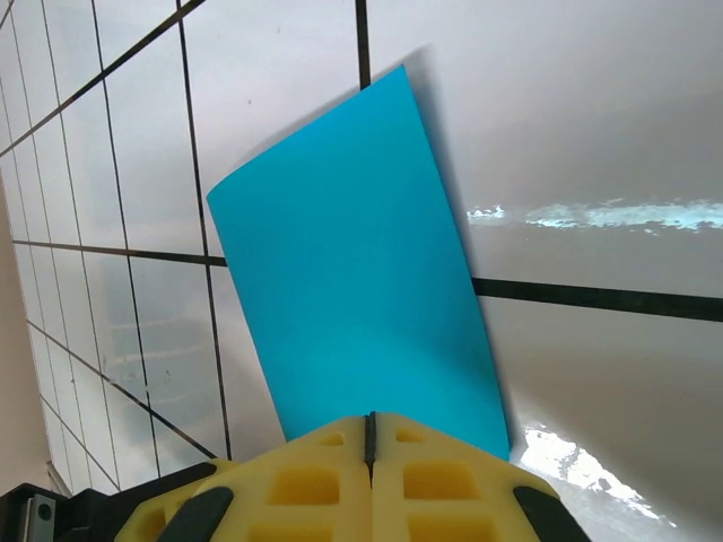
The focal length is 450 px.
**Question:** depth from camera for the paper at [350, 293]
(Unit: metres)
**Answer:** 0.131

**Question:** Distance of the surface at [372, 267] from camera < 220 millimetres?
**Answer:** Yes.

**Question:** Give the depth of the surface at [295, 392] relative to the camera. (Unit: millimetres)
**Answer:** 161

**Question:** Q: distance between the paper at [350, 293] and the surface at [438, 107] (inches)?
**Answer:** 2.2

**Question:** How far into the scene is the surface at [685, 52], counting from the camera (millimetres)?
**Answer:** 70

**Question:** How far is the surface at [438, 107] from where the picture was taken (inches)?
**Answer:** 4.0

